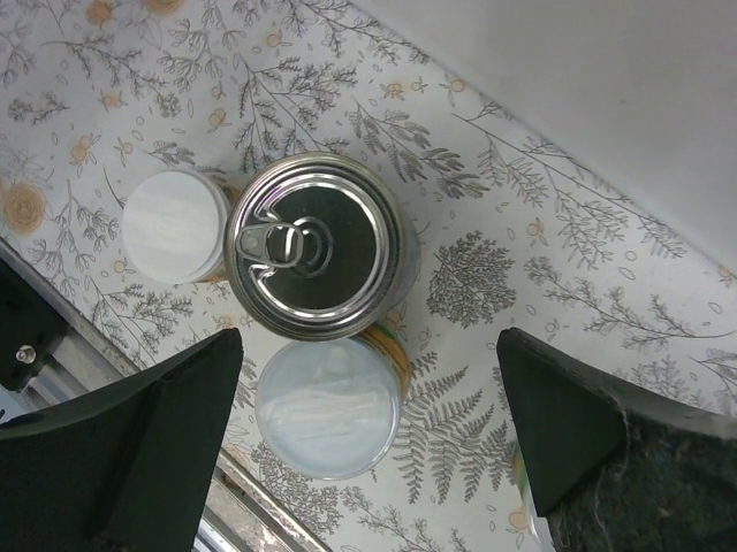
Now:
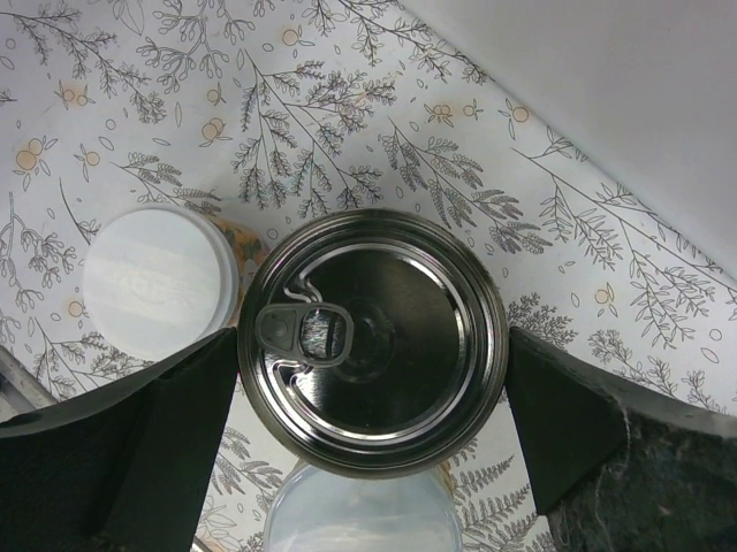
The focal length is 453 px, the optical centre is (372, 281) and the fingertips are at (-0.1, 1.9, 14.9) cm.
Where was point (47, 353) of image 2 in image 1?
[99, 303]
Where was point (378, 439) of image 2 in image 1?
[325, 317]
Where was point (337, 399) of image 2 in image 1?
[295, 290]
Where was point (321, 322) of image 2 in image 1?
[281, 235]
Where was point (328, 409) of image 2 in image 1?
[289, 298]
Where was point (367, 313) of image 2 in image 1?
[312, 228]
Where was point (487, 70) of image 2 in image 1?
[428, 52]
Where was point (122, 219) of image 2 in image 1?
[148, 180]
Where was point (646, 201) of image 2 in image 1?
[565, 149]
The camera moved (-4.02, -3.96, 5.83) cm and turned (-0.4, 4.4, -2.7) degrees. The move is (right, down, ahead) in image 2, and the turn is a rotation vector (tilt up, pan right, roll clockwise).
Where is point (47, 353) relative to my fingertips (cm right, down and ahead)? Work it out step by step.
In image 1: (99, 303)
Lens distortion: small
Without the rotation = (99, 303) rotated by (0.4, -4.4, 2.7) degrees = (49, 286)
Parallax in y = 286 − 353 = -67 px
Pixels from centre = 286 − 281 = 5 px
Depth = (focal length × move down − pixels from centre × move ahead) / parallax = (453 × (-3.96) − 5 × 5.83) / (-67) = (-1793.88 − 29.15) / (-67) = -1823.03 / (-67) = 27.2 cm
Right of the camera ≈ -19.8 cm
Down from the camera ≈ 4.4 cm
From the fingertips = (right, down, depth) − fingertips = (-19.8, 4.4, 27.2) − (-0.1, 1.9, 14.9) = (-19.7, 2.5, 12.3) cm
Would closing now pinch that exact spot? no
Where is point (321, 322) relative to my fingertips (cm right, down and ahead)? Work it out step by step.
In image 1: (281, 235)
Lens distortion: small
Without the rotation = (281, 235) rotated by (0.4, -4.4, 2.7) degrees = (247, 226)
Parallax in y = 226 − 322 = -96 px
Pixels from centre = 226 − 281 = -55 px
Depth = (focal length × move down − pixels from centre × move ahead) / parallax = (453 × (-3.96) − (-55) × 5.83) / (-96) = (-1793.88 − (-320.65)) / (-96) = -1473.23 / (-96) = 15.3 cm
Right of the camera = (x − centre x) × depth / focal length = (321 − 372) × 15.3 / 453 = -1.7 cm
Down from the camera = (y − centre y) × depth / focal length = (322 − 281) × 15.3 / 453 = 1.4 cm
From the fingertips = (right, down, depth) − fingertips = (-1.7, 1.4, 15.3) − (-0.1, 1.9, 14.9) = (-1.6, -0.5, 0.4) cm
Would closing now pinch that exact spot? maybe
